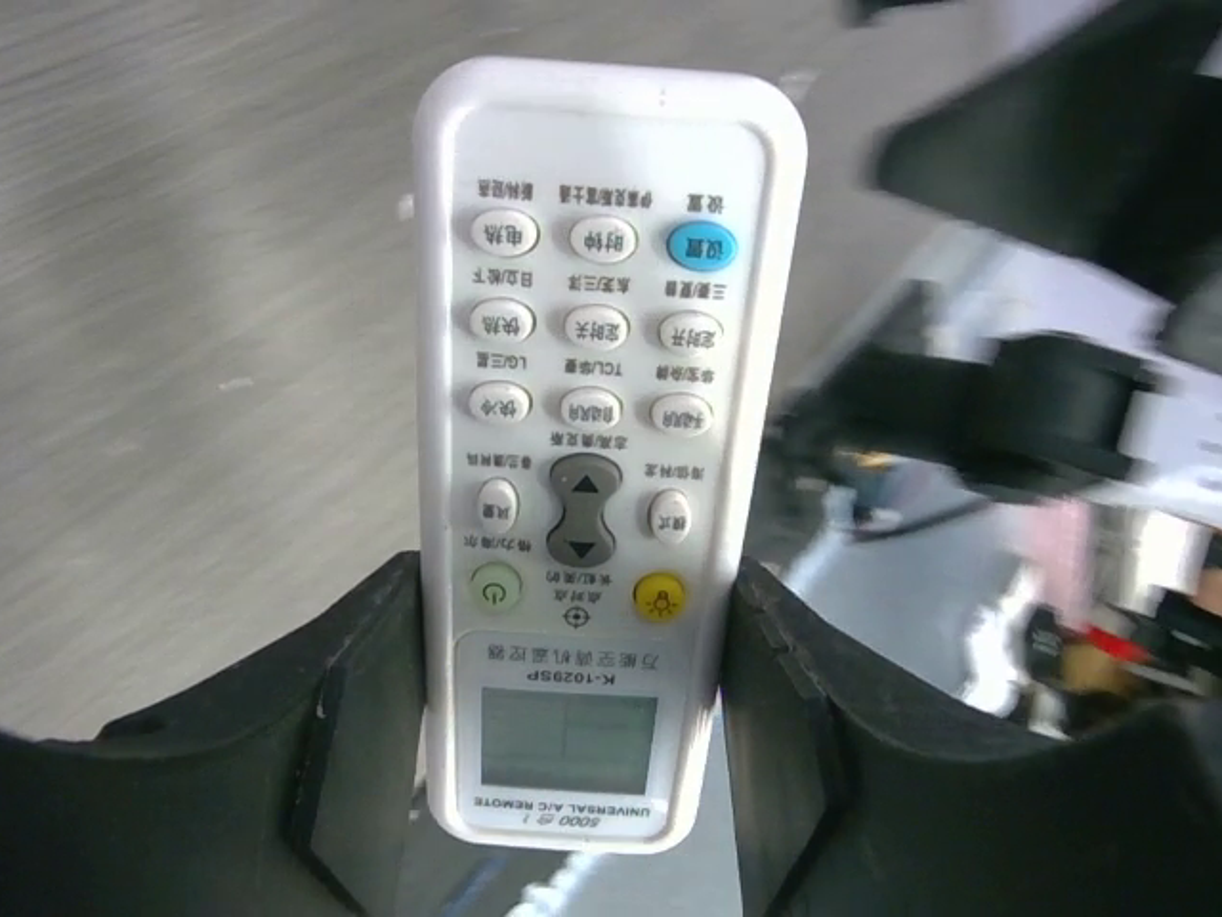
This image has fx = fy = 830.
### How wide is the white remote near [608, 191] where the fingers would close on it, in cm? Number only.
4.7

